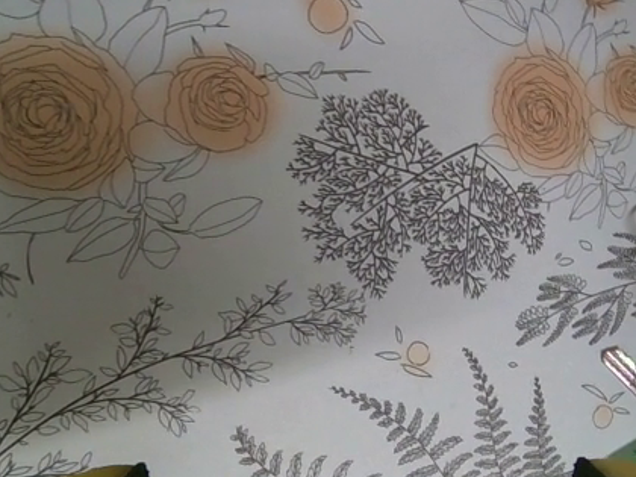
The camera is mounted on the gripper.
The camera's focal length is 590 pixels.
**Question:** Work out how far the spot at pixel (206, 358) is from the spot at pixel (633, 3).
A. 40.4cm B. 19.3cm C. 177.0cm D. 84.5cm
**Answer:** B

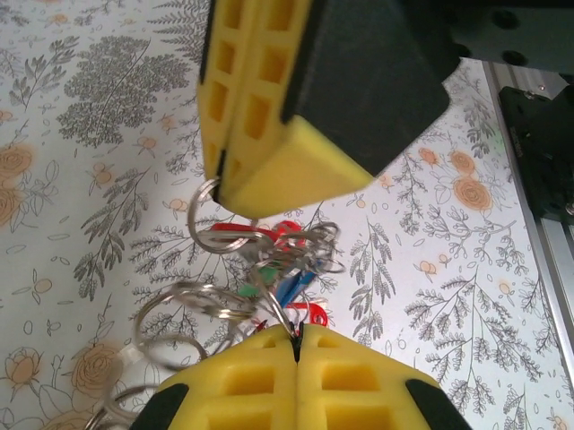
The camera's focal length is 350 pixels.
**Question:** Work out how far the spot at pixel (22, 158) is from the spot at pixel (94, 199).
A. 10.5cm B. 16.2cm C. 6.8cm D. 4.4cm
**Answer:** C

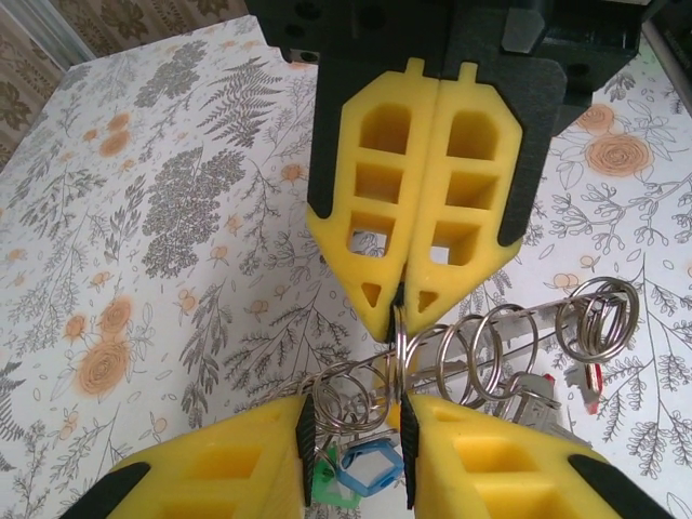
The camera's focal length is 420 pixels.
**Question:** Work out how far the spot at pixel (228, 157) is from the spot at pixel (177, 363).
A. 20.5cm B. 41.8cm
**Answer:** A

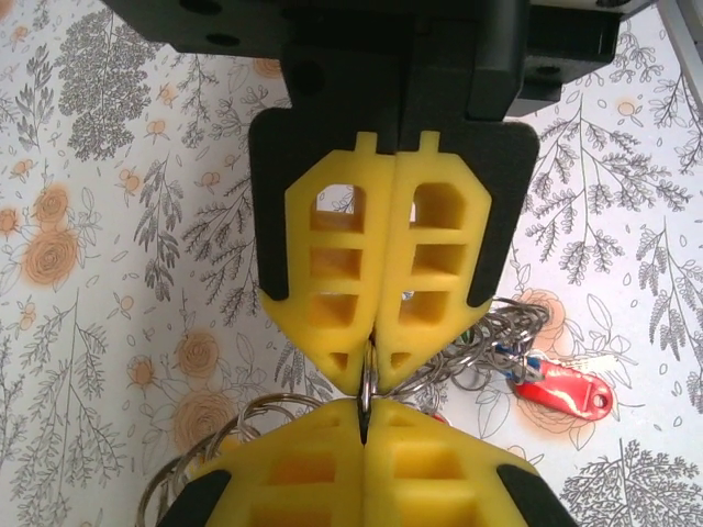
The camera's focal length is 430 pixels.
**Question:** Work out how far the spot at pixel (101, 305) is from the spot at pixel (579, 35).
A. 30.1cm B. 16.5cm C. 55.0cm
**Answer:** A

